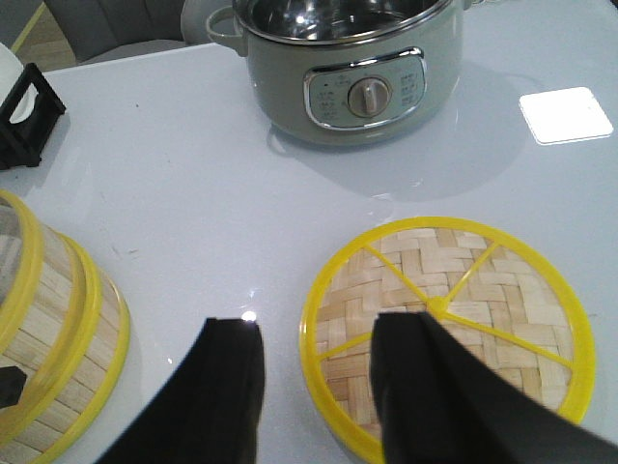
From this vantage point, how far off is the surface at (220, 286)? -> 45.6 cm
Depth check: is the surface at (562, 347) in front of the surface at (412, 50) from the camera's point of view? (yes/no) -> yes
Figure out whether the surface at (453, 49) or the surface at (463, 419) is nearer the camera. -> the surface at (463, 419)
Between the surface at (227, 383) and the surface at (234, 304), how much farther out is the latter? -> 35.9 cm
Measure the straight-line distance from the surface at (412, 50) to the surface at (562, 347). -> 28.1 cm
